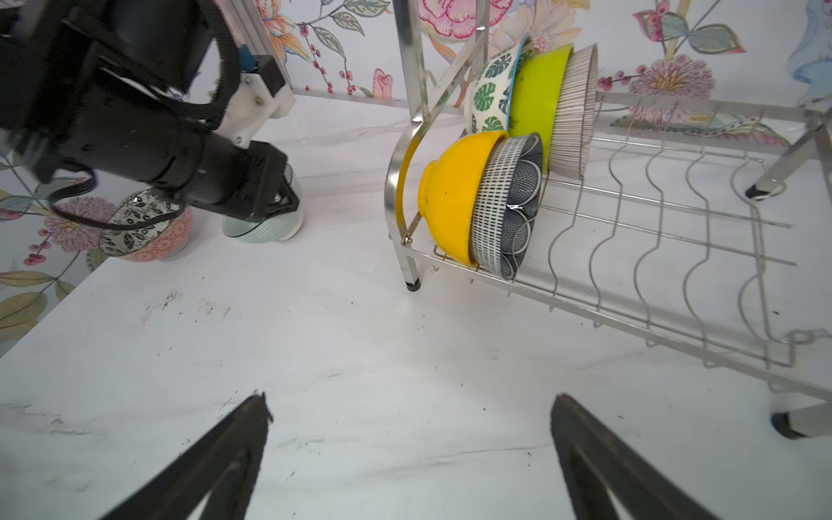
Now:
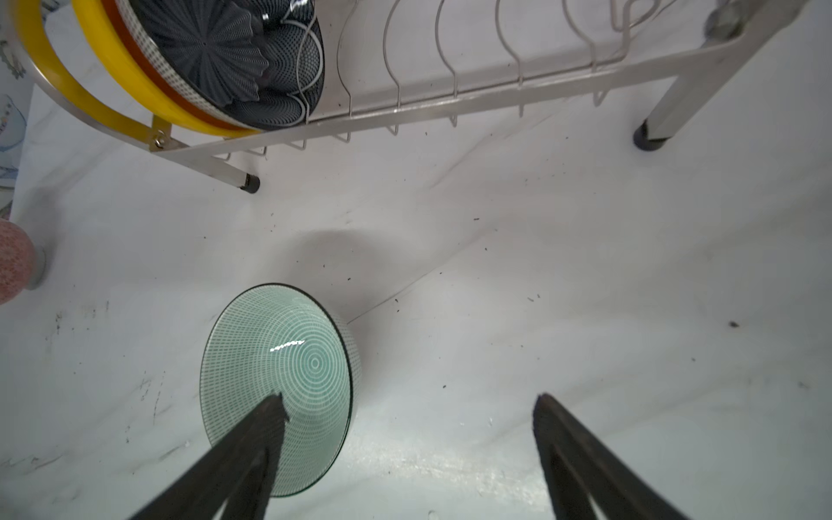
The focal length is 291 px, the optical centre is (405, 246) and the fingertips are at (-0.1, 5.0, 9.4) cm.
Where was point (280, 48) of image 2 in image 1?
[508, 222]
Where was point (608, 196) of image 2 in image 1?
[747, 458]
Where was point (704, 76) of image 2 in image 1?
out of view
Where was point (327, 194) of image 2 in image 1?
[479, 326]
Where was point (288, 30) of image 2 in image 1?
[516, 215]
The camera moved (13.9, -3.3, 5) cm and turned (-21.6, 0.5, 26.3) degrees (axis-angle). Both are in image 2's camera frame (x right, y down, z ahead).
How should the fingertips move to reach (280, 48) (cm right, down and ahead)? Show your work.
Match in image 1: (508, 222)
Lens distortion: small
With the camera's turn undone = (508, 222) rotated by (21.6, -0.5, -26.3) degrees = (468, 55)
Shift in x = 468 − 280 = 188 px
Pixels from centre = 468 − 405 = 63 px
Depth = (focal length × move right − pixels from centre × move ahead) / shift = (291 × 13.9 − 63 × 5) / 188 = (4044.9 − 315) / 188 = 3729.9 / 188 = 19.8 cm
Right of the camera ≈ -8.5 cm
Down from the camera ≈ -12.6 cm
Offset = (right, down, depth) − fingertips = (-8.5, -12.6, 19.8) − (-0.1, 5.0, 9.4) = (-8.4, -17.6, 10.4) cm
Would closing now pinch that exact spot? no
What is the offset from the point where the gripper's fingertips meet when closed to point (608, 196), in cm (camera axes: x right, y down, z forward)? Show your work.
Match in image 1: (747, 458)
Lens distortion: small
With the camera's turn undone = (747, 458) rotated by (21.6, -0.5, -26.3) degrees = (742, 177)
Shift in x = 742 − 608 = 134 px
Pixels from centre = 742 − 405 = 337 px
Depth = (focal length × move right − pixels from centre × move ahead) / shift = (291 × 13.9 − 337 × 5) / 134 = (4044.9 − 1685) / 134 = 2359.9 / 134 = 17.6 cm
Right of the camera ≈ 12.3 cm
Down from the camera ≈ -2.8 cm
Offset = (right, down, depth) − fingertips = (12.3, -2.8, 17.6) − (-0.1, 5.0, 9.4) = (12.4, -7.8, 8.2) cm
Would closing now pinch that exact spot? no
